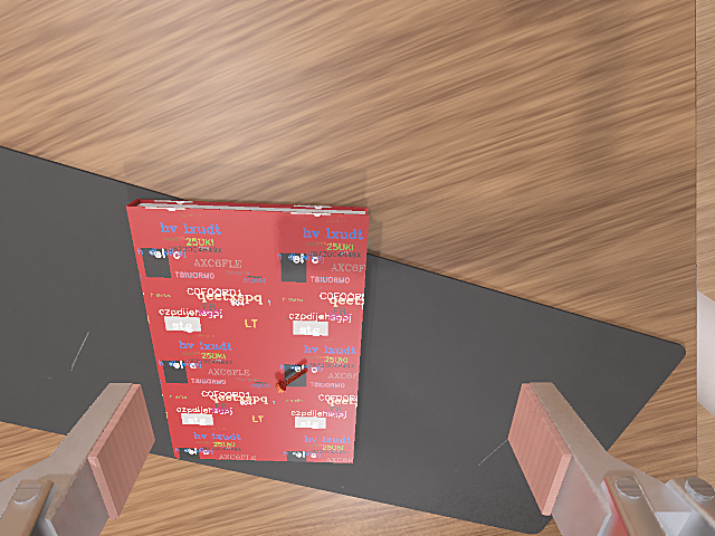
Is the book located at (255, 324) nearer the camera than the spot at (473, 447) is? Yes.
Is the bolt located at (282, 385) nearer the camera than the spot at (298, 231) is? No.
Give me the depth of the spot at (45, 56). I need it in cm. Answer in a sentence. The camera sees the spot at (45, 56) at a depth of 19.9 centimeters.
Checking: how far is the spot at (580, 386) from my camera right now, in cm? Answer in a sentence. The range from the camera to the spot at (580, 386) is 29.4 centimeters.
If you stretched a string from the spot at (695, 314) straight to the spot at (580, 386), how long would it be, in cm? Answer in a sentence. distance from the spot at (695, 314) to the spot at (580, 386) is roughly 8.3 centimeters
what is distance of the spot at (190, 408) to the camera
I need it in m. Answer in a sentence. The estimated depth of the spot at (190, 408) from the camera is 0.276 meters.
